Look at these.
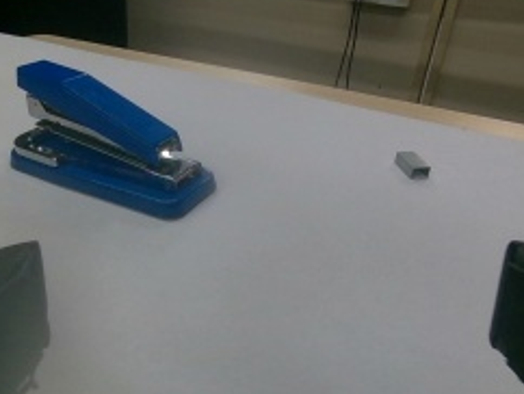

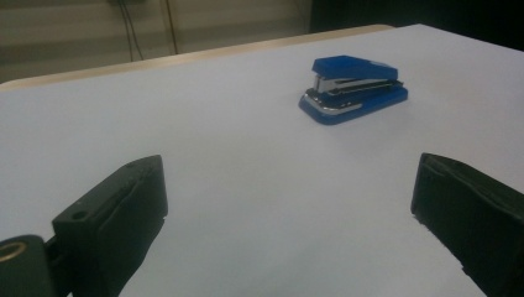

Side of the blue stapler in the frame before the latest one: left.
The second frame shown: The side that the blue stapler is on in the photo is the right.
